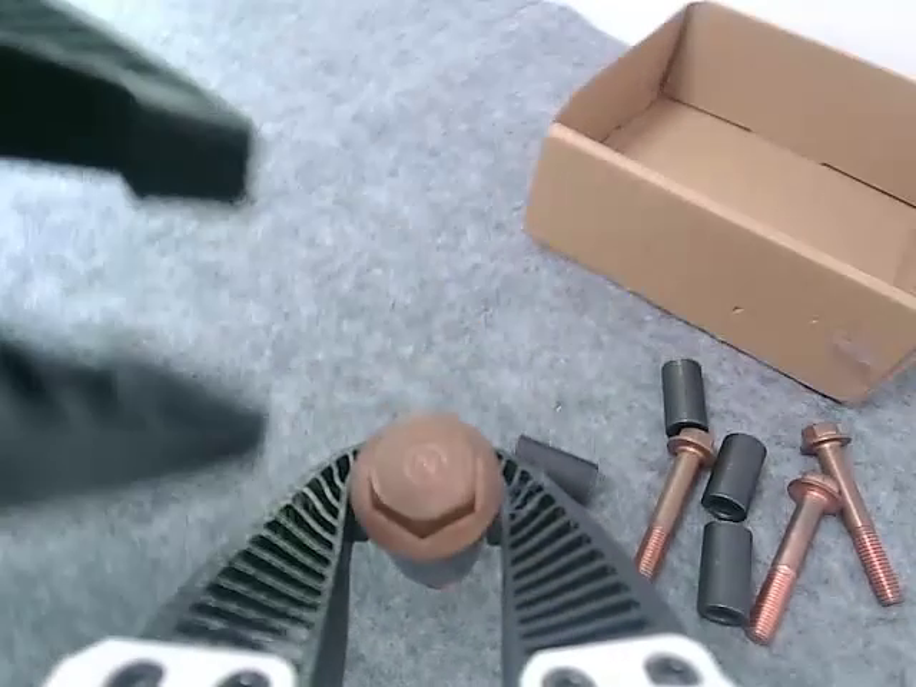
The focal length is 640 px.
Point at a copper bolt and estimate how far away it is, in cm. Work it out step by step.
Position in the image: (424, 478)
Opposite edges: (370, 438), (482, 536)
Apparent size = √((482 − 370)² + (536 − 438)²) = 149 px
Actual size ≈ 2.5 cm
Depth = focal length × actual size ÷ apparent size = 640 × 2.5 ÷ 149 = 10.7 cm
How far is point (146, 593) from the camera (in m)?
0.230
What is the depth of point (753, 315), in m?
0.300
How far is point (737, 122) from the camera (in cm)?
42.7
